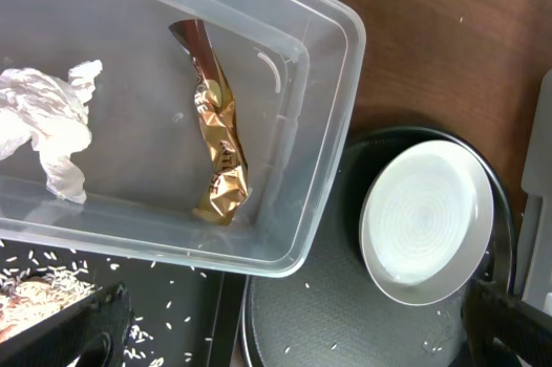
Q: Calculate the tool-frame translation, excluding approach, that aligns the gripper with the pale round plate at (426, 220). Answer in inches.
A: The in-plane displacement from the gripper axis to the pale round plate at (426, 220) amounts to 5.9 in to the right and 5.8 in down.
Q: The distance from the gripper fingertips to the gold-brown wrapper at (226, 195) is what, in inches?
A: 7.6 in.
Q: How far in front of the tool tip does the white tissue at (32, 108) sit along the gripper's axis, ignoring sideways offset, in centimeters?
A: 13.7 cm along the approach axis.
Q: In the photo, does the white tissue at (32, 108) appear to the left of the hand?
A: Yes
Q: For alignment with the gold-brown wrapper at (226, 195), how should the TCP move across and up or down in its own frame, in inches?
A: To center the gold-brown wrapper at (226, 195) on the tool axis, the gripper moves 2.3 in to the left and 2.4 in down.
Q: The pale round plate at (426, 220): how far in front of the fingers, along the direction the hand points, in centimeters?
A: 26.6 cm in the pointing direction.
